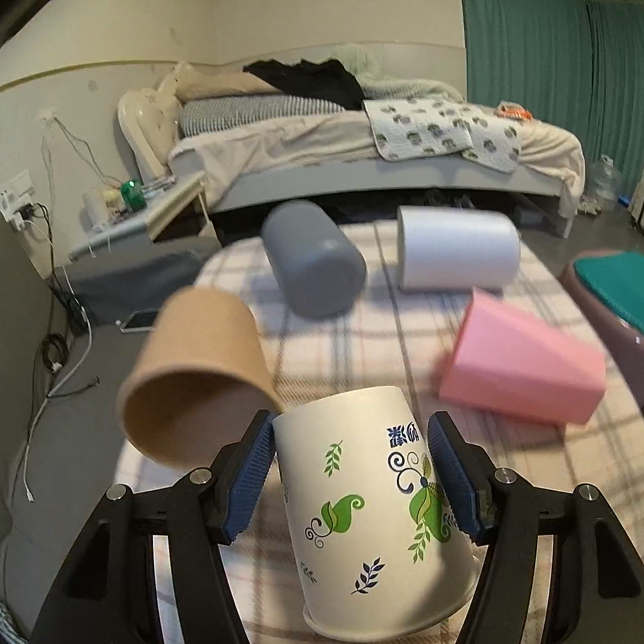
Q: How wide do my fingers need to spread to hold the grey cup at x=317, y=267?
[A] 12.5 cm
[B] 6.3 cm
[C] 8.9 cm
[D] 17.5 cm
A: [B] 6.3 cm
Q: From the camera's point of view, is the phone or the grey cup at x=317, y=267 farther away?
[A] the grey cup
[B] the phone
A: [B] the phone
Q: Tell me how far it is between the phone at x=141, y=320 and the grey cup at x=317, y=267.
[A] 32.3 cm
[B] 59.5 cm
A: [B] 59.5 cm
